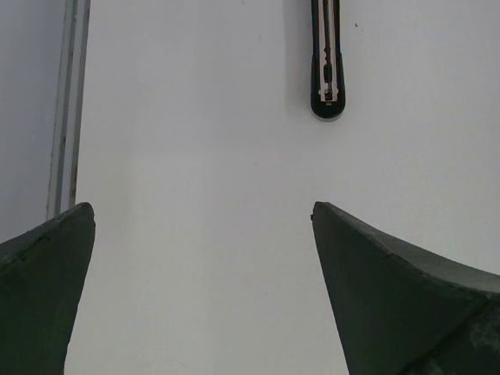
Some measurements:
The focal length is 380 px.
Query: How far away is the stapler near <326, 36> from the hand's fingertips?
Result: approx. 9.5 inches
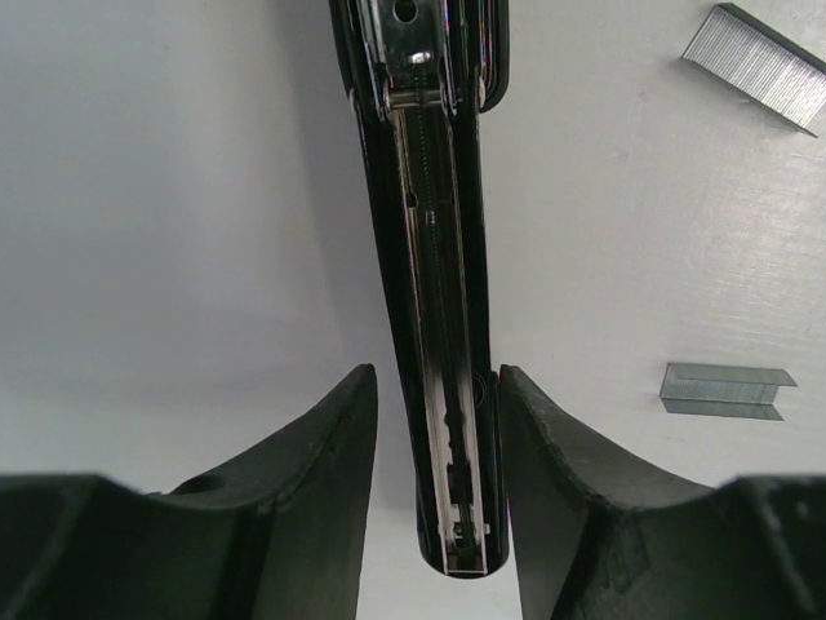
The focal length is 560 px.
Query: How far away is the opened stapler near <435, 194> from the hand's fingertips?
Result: approx. 2.1 inches
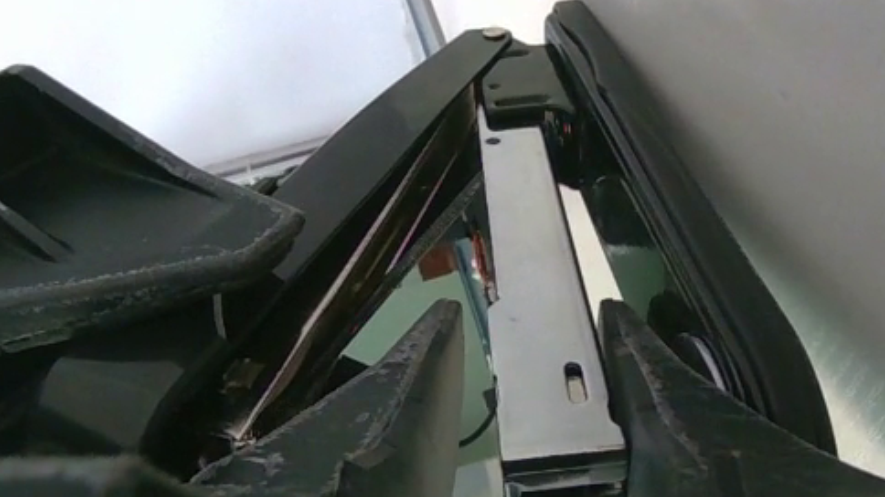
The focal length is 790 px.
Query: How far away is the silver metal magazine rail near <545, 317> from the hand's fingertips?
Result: approx. 0.9 inches
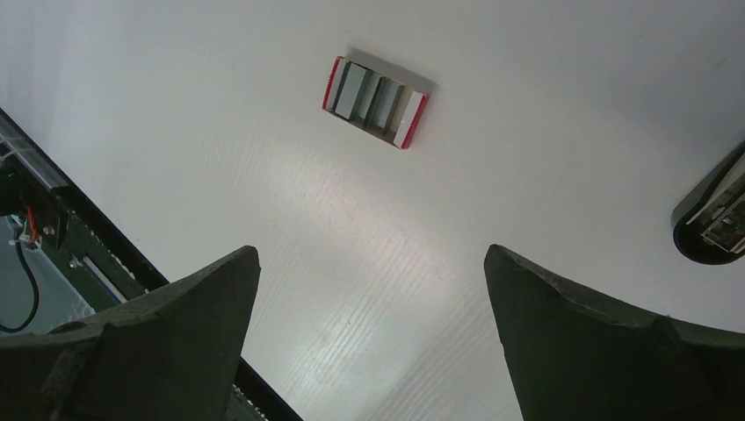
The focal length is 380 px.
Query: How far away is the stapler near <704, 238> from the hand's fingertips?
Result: approx. 5.9 inches
